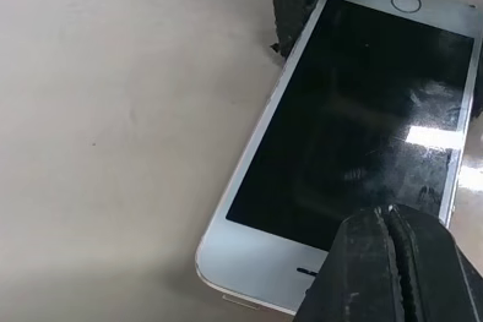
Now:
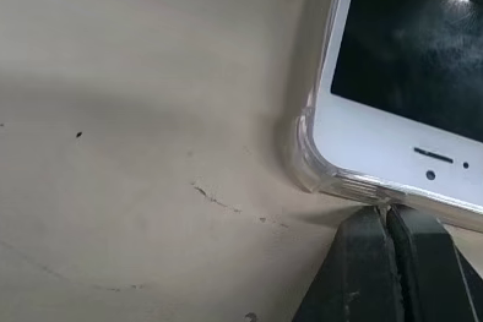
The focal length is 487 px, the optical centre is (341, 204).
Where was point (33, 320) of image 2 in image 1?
out of view
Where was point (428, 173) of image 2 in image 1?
out of view
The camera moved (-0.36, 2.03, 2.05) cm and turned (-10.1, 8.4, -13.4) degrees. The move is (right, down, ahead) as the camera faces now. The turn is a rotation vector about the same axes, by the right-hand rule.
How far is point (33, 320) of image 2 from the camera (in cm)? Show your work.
Match in image 1: out of view, so can't triangulate
Depth ≈ 8.2 cm
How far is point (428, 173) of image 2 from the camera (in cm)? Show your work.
Match in image 1: out of view, so can't triangulate
Depth ≈ 9.9 cm
